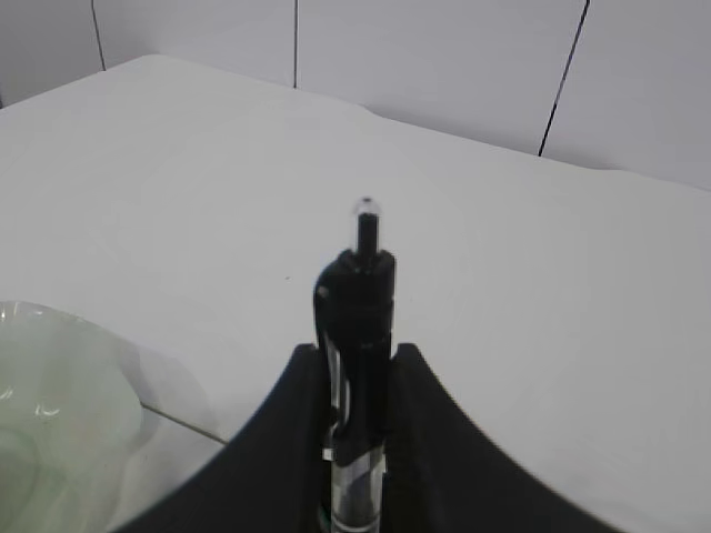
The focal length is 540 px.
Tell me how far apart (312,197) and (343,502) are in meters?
0.53

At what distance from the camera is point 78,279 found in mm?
494

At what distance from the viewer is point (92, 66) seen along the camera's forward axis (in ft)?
3.59

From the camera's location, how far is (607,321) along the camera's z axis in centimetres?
49.7

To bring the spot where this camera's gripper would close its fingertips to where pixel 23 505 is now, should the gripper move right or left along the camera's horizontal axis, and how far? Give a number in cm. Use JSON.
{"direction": "left", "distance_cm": 19.7}

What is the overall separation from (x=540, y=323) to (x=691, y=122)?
1.224 ft

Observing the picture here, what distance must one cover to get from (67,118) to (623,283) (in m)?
0.73

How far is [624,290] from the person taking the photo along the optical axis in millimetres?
535

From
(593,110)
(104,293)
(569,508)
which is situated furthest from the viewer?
(593,110)

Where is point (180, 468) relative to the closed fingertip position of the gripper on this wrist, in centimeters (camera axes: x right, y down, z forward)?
(-11.3, 11.9, 23.4)

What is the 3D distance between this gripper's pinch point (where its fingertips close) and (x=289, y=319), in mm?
357

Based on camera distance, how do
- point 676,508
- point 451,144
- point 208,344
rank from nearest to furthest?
1. point 676,508
2. point 208,344
3. point 451,144

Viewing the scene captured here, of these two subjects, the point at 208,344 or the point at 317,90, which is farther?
the point at 317,90

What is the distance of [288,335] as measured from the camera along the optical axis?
1.496 feet

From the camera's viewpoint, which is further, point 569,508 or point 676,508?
point 676,508

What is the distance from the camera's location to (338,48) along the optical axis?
2.689ft

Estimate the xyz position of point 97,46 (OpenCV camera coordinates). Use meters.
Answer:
(-0.499, -0.381, 1.055)

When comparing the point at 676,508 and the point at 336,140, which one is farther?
the point at 336,140

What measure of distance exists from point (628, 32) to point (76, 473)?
2.288ft

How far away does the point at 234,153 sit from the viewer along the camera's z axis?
70.5 centimetres

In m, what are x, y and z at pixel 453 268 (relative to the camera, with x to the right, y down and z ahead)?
(0.097, 0.024, 0.545)

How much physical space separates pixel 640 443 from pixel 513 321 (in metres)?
0.14

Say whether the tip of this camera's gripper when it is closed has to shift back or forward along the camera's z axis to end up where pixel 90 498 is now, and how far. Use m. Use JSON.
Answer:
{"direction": "forward", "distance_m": 0.212}

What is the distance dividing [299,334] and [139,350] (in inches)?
4.97

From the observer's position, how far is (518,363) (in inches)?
17.68

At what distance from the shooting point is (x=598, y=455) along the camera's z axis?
15.14 inches

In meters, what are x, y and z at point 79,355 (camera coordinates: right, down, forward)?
(-0.188, 0.075, 0.372)
